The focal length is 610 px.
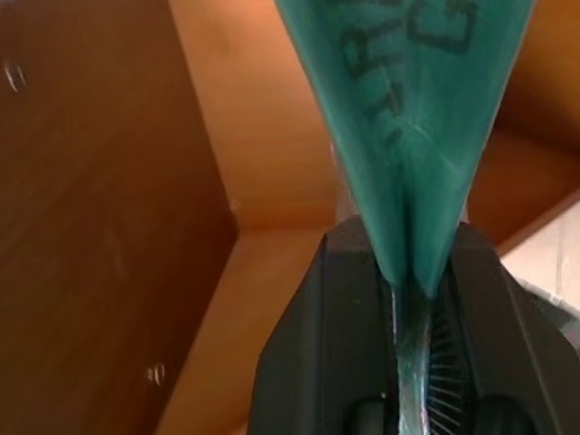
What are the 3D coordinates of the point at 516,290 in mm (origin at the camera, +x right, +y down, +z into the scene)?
(27, 9, 71)

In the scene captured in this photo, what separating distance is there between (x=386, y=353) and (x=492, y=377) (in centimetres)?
1.1

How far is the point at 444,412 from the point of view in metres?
0.072

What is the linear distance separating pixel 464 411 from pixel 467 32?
43 millimetres

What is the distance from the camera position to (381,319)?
0.069 meters

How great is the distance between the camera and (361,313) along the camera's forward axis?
0.229ft

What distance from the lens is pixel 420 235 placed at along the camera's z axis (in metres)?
0.073

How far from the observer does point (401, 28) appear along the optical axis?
0.069 m

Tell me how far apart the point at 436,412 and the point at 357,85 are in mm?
42

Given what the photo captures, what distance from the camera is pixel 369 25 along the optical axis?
0.069m

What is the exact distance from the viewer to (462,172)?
0.069 meters

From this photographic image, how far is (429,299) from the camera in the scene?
0.249 feet

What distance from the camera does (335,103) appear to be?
0.230 feet

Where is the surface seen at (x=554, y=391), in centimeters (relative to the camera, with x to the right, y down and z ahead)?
(2.8, 1.8, 6.1)

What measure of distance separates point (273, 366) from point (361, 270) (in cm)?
1.7

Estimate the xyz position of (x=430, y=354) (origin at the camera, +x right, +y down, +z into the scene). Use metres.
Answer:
(0.018, 0.018, 0.077)
